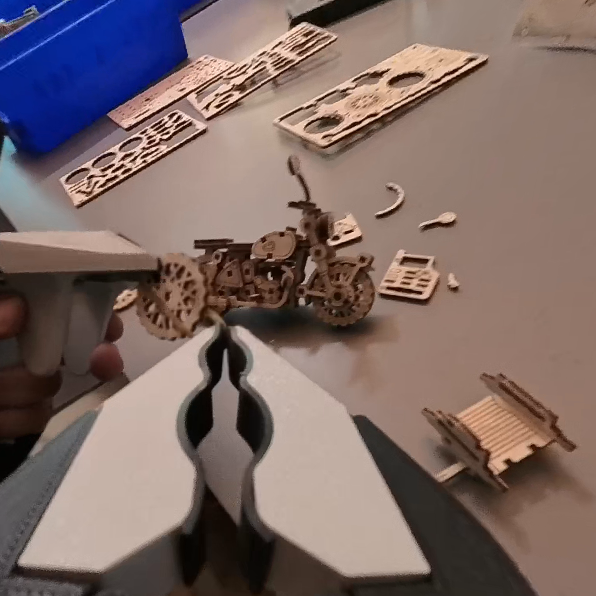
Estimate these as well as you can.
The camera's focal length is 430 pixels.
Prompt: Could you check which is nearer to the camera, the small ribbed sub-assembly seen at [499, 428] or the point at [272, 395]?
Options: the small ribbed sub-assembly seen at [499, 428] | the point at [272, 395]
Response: the point at [272, 395]

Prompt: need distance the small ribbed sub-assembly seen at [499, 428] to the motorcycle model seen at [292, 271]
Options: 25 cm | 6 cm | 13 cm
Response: 13 cm

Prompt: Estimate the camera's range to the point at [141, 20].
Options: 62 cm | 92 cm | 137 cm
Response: 62 cm

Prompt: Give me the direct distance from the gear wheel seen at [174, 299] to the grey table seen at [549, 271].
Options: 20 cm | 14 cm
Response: 20 cm

